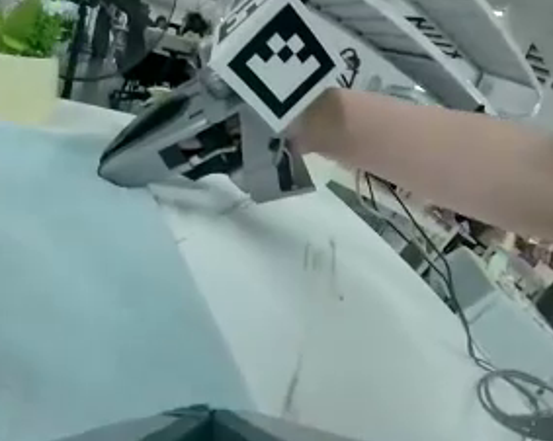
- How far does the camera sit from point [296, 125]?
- 0.236 meters from the camera.
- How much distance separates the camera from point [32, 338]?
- About 0.088 meters from the camera.
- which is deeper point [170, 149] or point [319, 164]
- Point [319, 164], by depth.
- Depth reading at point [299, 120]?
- Point [299, 120] sits about 0.234 meters away.
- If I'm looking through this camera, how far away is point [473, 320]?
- 1.271 meters from the camera.
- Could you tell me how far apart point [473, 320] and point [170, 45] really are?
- Straight line: 2.724 meters.
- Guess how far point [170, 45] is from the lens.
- The camera is 2.182 meters from point [170, 45].
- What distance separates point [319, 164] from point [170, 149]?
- That's roughly 0.280 meters.
